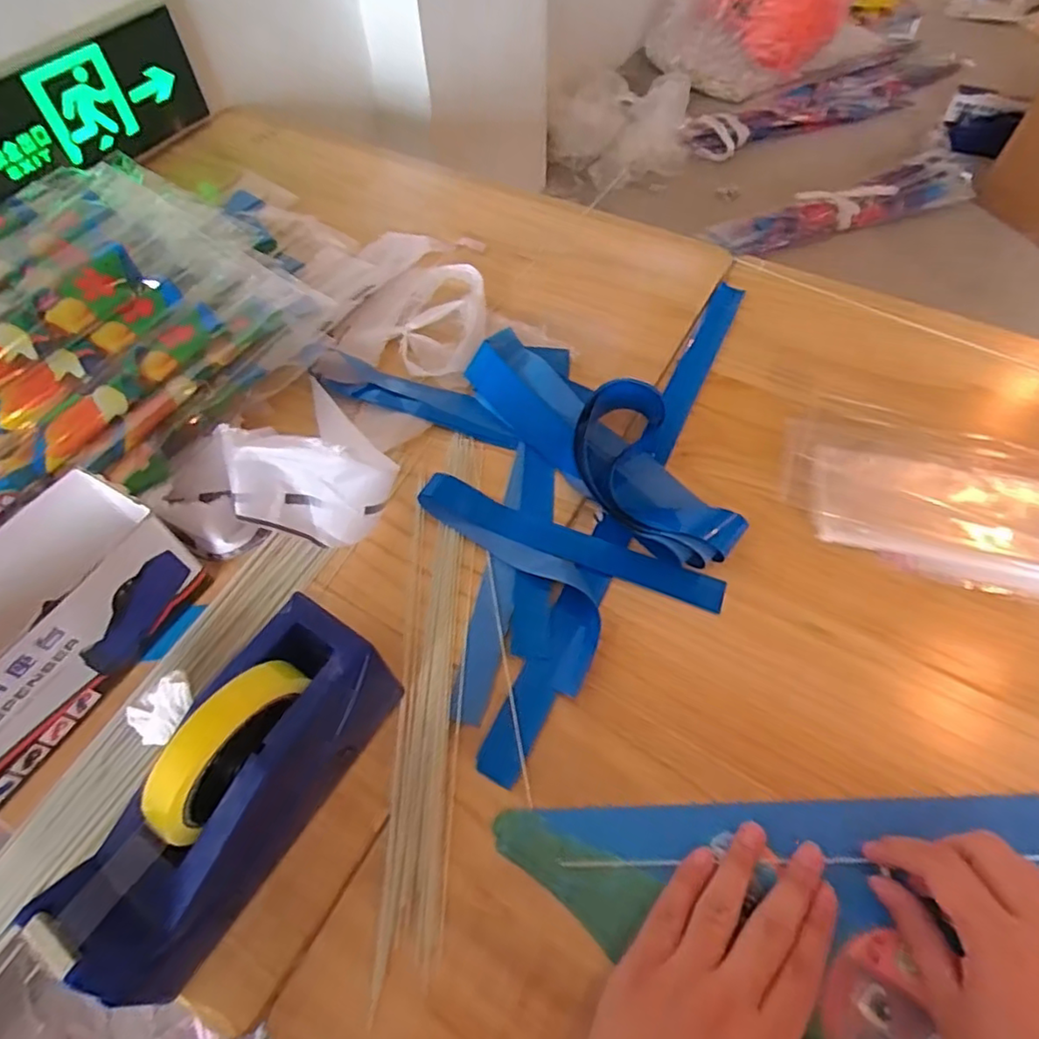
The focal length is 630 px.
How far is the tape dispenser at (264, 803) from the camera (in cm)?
35.4
